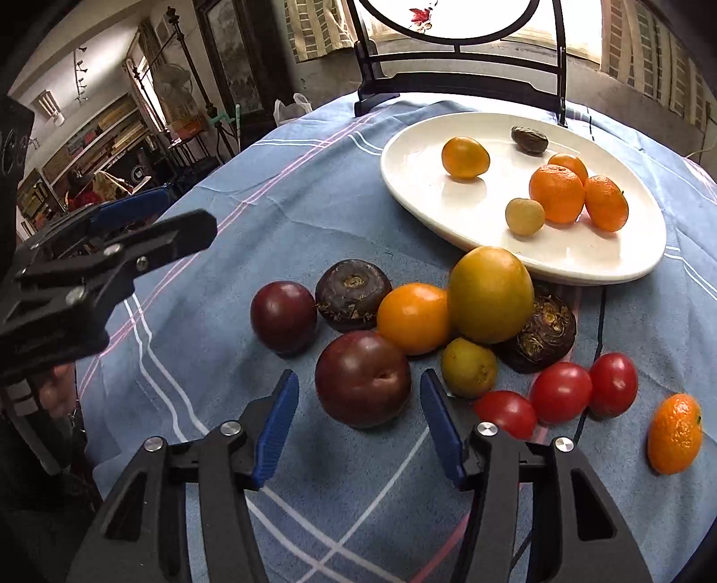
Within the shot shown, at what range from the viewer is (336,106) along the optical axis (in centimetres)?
44.3

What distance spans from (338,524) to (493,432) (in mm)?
80

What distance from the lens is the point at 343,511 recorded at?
9.7cm

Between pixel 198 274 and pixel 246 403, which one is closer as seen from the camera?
pixel 246 403

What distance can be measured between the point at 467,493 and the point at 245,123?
1946mm

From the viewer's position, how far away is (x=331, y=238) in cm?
20.2

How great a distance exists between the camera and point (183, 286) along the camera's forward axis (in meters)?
0.214

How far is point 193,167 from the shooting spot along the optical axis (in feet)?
8.236

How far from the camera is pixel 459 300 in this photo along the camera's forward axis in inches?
4.02

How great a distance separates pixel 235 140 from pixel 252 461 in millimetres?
2101

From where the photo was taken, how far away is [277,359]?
0.151 metres

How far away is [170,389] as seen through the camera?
0.151 m

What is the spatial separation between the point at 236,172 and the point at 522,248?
37.6 centimetres

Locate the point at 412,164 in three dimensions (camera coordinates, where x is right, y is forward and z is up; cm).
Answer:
(4.6, 22.1, 12.6)

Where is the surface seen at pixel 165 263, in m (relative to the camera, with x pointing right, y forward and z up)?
(-0.074, 0.085, 0.016)

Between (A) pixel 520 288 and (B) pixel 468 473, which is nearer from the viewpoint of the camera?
(B) pixel 468 473

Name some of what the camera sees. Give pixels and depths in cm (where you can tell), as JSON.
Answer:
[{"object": "white oval plate", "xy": [560, 265]}, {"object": "small mandarin", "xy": [675, 433]}, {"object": "dark fruit", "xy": [530, 139], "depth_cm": 20.5}, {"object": "large yellow-green fruit", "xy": [490, 294], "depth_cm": 9.4}, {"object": "pale round fruit", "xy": [524, 216], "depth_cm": 14.5}]
